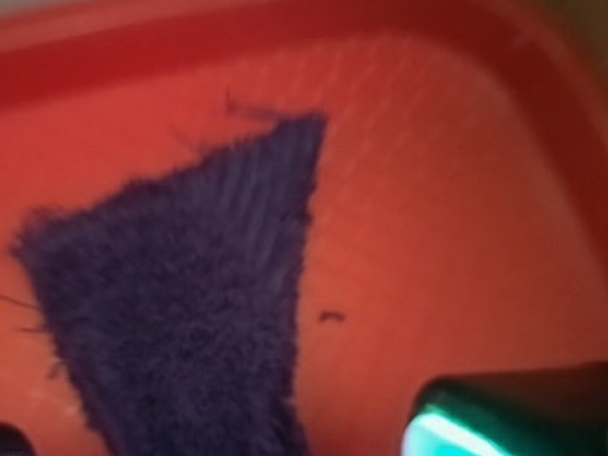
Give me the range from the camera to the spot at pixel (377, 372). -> 0.115 m
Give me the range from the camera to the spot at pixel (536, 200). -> 0.143 m
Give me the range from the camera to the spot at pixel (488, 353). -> 0.124 m
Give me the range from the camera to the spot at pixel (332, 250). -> 0.122 m
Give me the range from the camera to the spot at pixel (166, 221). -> 0.108 m
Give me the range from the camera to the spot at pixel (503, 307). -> 0.129 m
